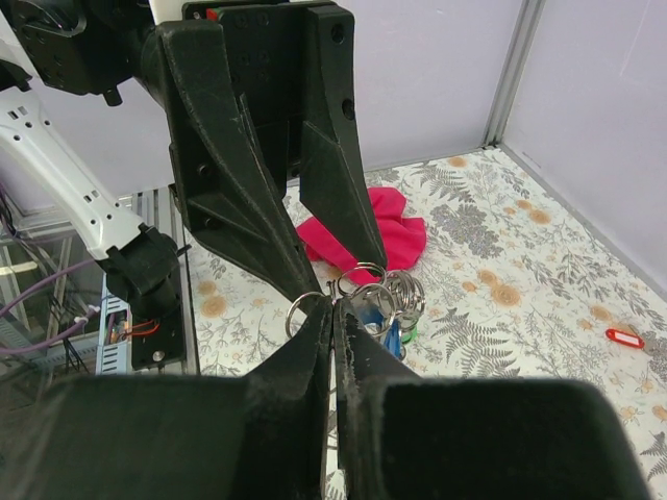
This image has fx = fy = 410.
Of pixel (427, 78) and pixel (274, 161), the more remote from the camera is pixel (427, 78).
Behind pixel (328, 110), at a greater camera distance, sits pixel (413, 358), by 14.9 inches.
In camera coordinates, pixel (120, 178) has a depth of 30.7 inches.
The distance separating pixel (413, 358) and pixel (427, 78) is roughly 22.5 inches.
By my estimate, pixel (636, 282) is 25.9 inches from the camera.
From the viewpoint of this photo, pixel (33, 116) is 16.7 inches away.
